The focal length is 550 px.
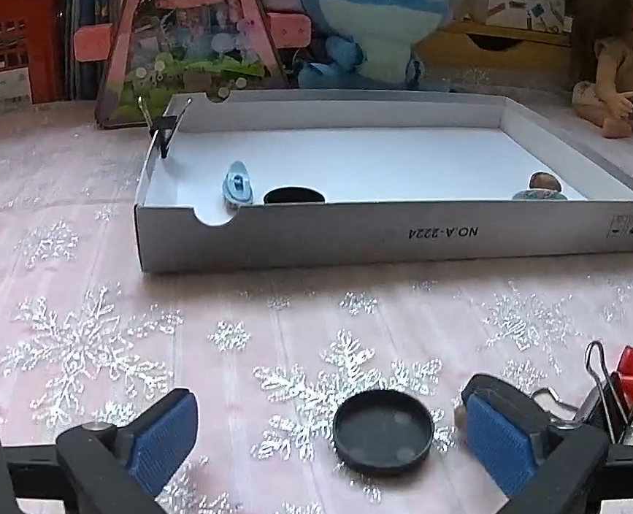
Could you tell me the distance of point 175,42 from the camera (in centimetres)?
46.6

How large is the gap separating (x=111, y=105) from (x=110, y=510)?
46.6cm

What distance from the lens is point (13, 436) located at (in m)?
0.165

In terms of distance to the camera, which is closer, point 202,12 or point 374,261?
point 374,261

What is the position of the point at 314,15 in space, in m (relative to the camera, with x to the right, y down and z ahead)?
(-0.004, -0.236, 0.497)

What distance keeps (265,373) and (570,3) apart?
2.154ft

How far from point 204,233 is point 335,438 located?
0.393ft

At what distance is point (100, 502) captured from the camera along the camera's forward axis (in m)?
0.070

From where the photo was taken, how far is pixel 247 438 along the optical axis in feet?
0.579

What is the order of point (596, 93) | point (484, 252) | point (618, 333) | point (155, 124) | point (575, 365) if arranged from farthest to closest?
point (596, 93), point (155, 124), point (484, 252), point (618, 333), point (575, 365)

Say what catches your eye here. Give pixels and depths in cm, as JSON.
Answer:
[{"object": "blue toy", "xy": [237, 186], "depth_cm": 32.1}, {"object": "black round lid", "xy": [383, 432], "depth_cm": 17.6}, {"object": "white cardboard tray", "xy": [398, 237], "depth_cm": 26.6}]

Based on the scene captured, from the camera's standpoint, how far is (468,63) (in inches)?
24.13

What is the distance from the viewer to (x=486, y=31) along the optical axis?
23.93 inches

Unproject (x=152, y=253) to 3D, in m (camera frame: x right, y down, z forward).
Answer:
(-0.077, -0.002, 0.251)

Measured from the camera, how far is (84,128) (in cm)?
45.0

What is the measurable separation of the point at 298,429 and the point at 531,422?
0.092 m

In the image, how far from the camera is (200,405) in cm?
18.9

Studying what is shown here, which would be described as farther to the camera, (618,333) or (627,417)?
(618,333)
